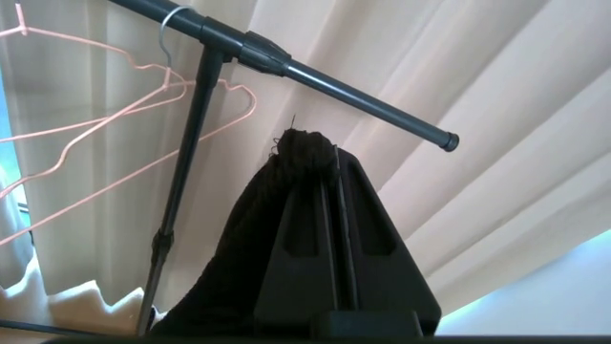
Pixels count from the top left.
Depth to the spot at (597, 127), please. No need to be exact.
The depth of the spot at (597, 127) is 58 cm.
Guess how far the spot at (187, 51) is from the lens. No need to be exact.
The z-distance from the camera to the spot at (187, 51) is 52 cm.
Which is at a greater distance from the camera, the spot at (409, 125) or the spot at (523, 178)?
Comparing the spot at (409, 125) with the spot at (523, 178), the object at greater depth is the spot at (523, 178).
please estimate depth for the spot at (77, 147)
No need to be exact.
From the viewpoint of this photo, the spot at (77, 147) is 68 cm away.
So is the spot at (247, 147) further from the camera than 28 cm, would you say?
yes
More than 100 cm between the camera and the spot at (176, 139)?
no
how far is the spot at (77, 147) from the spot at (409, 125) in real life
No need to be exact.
The segment joining the spot at (409, 125) and the spot at (77, 147) has a length of 71 cm.
